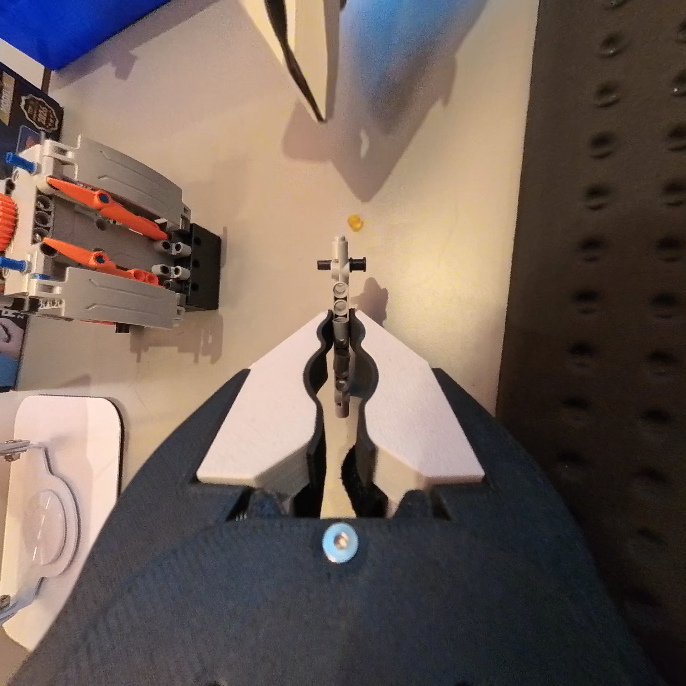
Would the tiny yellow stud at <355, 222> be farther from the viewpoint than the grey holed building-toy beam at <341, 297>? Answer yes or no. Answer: yes
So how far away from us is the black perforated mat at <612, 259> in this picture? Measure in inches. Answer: 4.5 in
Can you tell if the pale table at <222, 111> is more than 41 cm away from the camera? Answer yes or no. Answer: no
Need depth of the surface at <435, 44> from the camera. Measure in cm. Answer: 16.9 cm
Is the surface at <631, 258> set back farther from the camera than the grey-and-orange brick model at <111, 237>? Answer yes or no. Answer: no
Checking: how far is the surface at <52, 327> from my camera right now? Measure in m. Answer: 0.296 m
